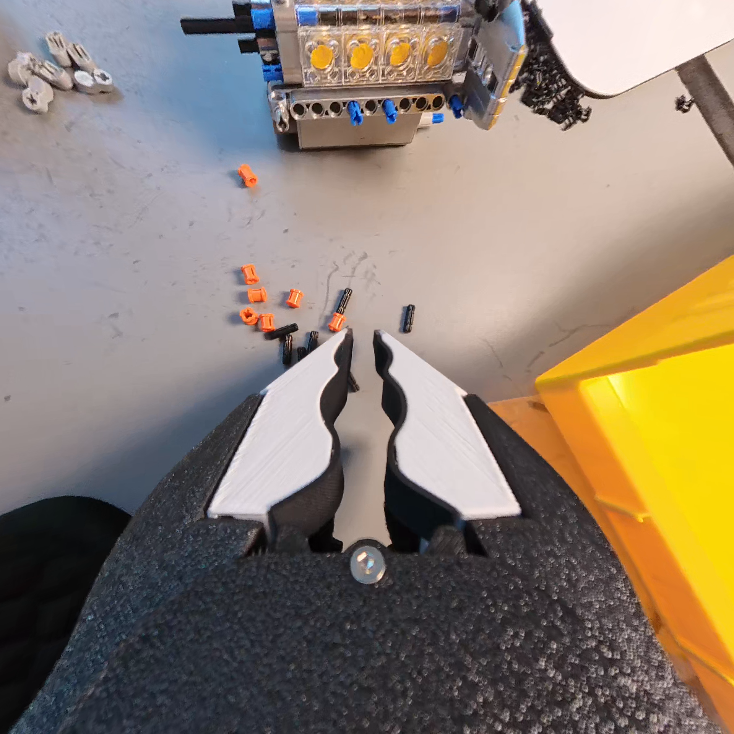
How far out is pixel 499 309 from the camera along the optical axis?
181 millimetres

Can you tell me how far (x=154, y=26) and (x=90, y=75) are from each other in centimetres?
4.6

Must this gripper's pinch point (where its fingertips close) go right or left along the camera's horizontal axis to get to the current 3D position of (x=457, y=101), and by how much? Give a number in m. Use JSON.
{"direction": "right", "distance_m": 0.041}

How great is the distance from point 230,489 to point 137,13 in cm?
25.7

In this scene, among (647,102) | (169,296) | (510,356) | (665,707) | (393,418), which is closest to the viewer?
(665,707)

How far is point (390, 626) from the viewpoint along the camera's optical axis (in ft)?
0.147

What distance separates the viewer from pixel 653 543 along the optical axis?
0.417ft

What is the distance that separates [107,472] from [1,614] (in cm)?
5.6

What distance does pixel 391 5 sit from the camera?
0.386ft

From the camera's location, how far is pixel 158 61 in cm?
16.6

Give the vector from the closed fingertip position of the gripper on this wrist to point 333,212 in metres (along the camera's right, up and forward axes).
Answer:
(-0.019, 0.072, 0.020)

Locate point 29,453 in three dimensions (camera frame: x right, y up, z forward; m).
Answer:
(-0.156, -0.040, 0.142)

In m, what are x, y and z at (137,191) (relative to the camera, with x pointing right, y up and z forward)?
(-0.119, 0.091, 0.159)

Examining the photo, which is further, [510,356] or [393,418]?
[510,356]

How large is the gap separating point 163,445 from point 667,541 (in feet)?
0.728

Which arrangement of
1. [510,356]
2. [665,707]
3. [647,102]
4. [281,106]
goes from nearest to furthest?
1. [665,707]
2. [281,106]
3. [510,356]
4. [647,102]

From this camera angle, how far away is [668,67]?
0.208 m

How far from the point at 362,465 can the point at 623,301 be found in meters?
0.189

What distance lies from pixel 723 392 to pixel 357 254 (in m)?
0.242

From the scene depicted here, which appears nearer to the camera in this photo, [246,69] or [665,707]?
[665,707]

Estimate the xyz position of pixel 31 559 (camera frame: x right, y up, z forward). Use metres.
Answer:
(-0.136, -0.078, 0.125)

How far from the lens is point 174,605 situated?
47mm

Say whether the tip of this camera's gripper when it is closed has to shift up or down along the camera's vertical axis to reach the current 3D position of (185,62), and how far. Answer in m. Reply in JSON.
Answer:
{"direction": "up", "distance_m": 0.152}

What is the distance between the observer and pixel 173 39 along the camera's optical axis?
0.168m

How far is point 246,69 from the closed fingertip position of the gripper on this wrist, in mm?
167

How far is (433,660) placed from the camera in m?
0.042

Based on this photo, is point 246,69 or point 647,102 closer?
point 246,69
